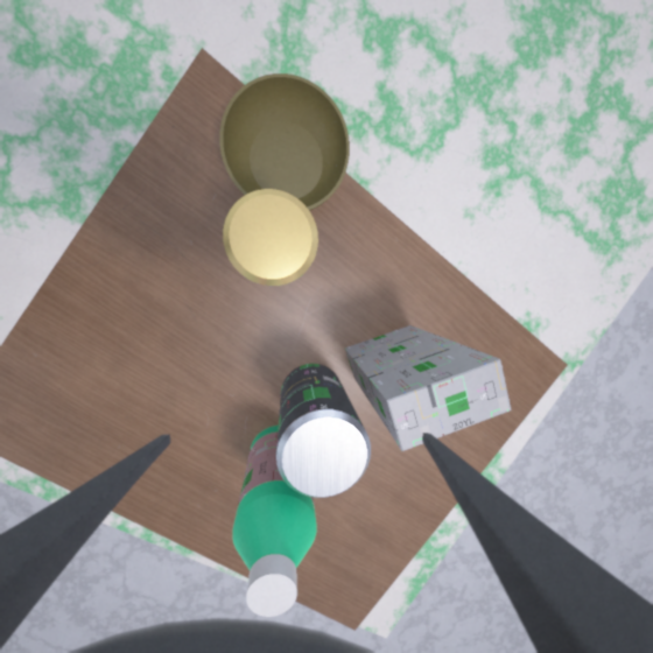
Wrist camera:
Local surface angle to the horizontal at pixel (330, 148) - 51 degrees
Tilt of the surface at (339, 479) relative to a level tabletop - 0 degrees
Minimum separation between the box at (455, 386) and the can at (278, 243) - 9.0 cm
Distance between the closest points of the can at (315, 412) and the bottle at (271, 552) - 1.2 cm
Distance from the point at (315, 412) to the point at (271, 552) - 9.3 cm
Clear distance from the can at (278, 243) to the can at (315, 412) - 8.7 cm
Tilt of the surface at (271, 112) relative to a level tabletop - 47 degrees
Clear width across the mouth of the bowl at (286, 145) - 10.1 cm
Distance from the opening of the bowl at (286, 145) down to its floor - 3.4 cm
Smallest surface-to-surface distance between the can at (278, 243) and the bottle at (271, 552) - 15.2 cm
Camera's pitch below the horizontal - 78 degrees
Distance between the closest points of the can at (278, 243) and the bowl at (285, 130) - 0.7 cm
